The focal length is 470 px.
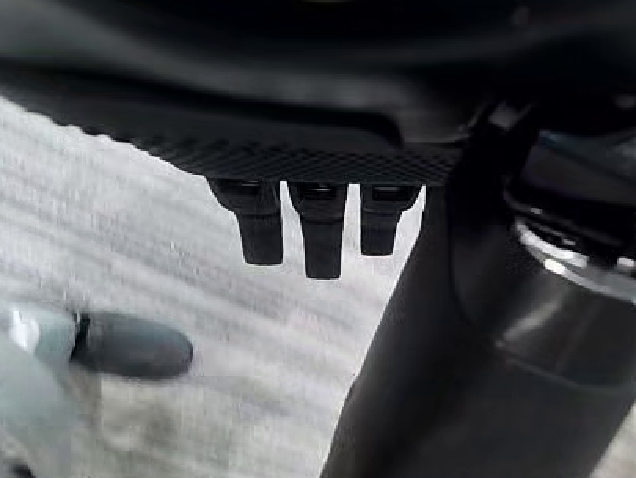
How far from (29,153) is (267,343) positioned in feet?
1.099

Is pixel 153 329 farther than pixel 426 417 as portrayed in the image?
Yes

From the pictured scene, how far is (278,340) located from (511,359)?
553mm

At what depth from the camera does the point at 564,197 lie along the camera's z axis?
60 millimetres

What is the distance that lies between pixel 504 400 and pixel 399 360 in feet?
0.061

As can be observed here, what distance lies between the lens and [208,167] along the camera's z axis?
0.283 ft

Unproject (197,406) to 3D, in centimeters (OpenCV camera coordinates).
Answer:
(-13.9, 19.5, 56.5)

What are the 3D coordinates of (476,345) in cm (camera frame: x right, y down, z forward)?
(2.3, 1.5, 6.5)

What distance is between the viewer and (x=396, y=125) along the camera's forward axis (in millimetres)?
66

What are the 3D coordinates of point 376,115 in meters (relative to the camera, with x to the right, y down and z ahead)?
(0.008, -0.017, 0.065)

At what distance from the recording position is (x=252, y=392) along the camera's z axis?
58.2cm

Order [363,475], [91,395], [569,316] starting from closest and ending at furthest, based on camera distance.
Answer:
[569,316] → [363,475] → [91,395]

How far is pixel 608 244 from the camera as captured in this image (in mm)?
60

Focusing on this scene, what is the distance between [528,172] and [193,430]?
57.6 cm

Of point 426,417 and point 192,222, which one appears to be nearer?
point 426,417

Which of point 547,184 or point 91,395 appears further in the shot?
point 91,395

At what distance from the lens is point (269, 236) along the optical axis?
0.154m

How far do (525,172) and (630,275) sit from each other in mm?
20

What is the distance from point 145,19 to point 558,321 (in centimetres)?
6.0

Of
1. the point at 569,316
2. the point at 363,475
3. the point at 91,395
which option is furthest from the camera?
the point at 91,395

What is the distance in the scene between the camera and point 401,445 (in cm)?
7.6

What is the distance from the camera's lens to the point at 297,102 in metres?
0.063

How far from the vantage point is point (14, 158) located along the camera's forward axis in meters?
0.566
